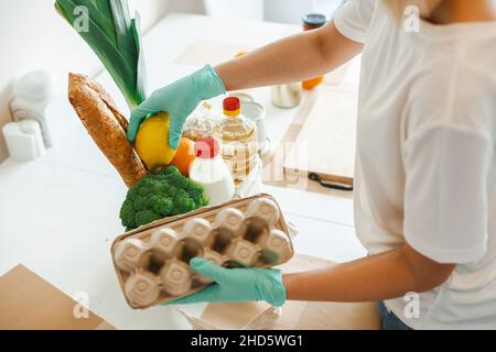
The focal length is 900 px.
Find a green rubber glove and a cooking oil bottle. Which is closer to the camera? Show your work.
Green rubber glove: at (236, 285), depth ≈ 126.8 cm
Cooking oil bottle: at (237, 140), depth ≈ 168.4 cm
Compare the depths: 126.8 < 168.4
Closer to the camera: green rubber glove
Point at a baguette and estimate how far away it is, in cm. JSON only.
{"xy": [105, 127], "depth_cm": 146.7}
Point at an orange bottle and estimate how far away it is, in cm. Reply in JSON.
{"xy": [309, 26], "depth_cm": 201.7}
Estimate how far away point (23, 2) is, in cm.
182.5
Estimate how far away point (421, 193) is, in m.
1.141
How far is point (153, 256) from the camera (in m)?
1.270
